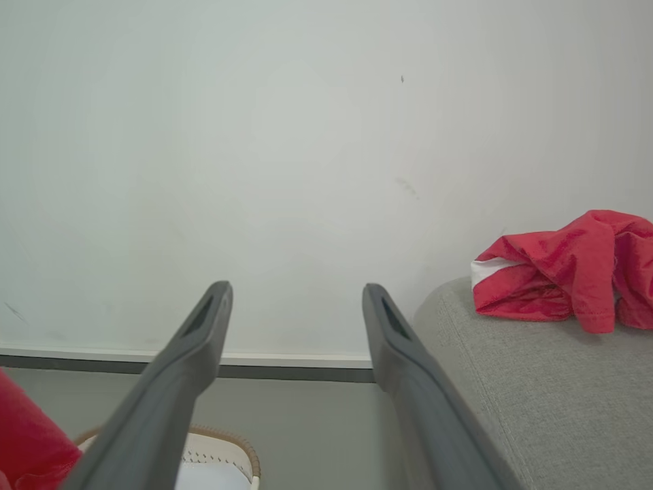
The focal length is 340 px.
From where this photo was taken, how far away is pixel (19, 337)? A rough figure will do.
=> The range from the camera to pixel (19, 337) is 744 mm.
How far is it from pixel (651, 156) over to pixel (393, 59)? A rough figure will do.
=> The direct distance between pixel (651, 156) and pixel (393, 59) works out to 427 mm.
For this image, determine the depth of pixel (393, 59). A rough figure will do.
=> Pixel (393, 59) appears at a camera distance of 504 mm.
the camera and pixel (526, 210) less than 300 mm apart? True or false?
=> False
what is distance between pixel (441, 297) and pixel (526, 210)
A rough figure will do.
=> Taking depth into account, pixel (441, 297) and pixel (526, 210) are 246 mm apart.
